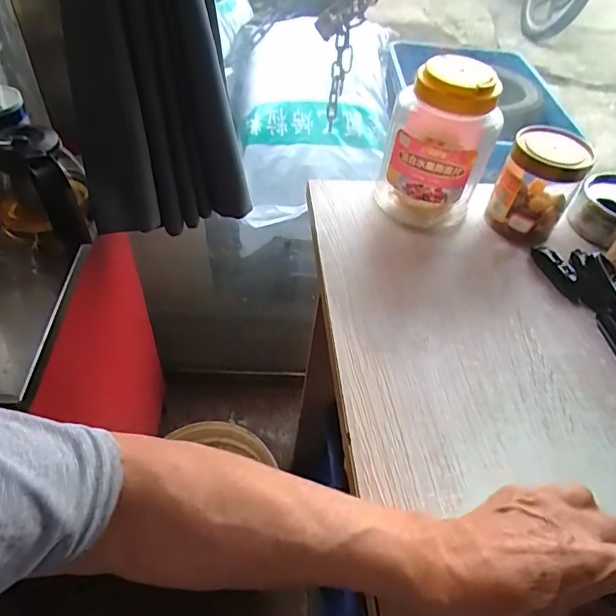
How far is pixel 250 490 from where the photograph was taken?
12.13 inches

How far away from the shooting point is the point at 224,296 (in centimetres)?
135.6

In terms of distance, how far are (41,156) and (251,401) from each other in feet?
2.883

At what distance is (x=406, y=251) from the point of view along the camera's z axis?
562mm

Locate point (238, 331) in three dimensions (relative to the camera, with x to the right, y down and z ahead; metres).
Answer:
(-0.214, 0.071, 1.478)

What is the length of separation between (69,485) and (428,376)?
300 millimetres

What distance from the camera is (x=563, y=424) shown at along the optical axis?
0.421 m

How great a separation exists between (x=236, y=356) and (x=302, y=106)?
786 mm

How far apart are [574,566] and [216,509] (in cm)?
21.0

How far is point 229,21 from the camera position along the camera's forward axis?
1345 mm

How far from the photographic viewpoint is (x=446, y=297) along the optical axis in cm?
51.5

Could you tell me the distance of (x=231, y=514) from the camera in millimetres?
299

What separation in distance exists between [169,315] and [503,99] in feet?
3.482

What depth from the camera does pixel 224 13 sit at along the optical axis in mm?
1294

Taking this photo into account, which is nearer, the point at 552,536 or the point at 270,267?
the point at 552,536

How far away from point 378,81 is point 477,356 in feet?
4.661

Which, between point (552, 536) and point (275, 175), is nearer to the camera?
point (552, 536)

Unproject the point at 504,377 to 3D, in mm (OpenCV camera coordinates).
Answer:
(182, 65, 448)

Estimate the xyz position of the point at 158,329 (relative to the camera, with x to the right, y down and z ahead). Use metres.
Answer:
(-0.443, 0.063, 1.427)

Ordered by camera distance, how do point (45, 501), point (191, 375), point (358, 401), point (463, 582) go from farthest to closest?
point (191, 375), point (358, 401), point (463, 582), point (45, 501)

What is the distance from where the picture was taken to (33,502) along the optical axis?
0.817 feet

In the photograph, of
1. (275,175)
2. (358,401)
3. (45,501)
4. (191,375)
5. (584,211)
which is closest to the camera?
(45,501)

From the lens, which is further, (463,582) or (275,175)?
(275,175)
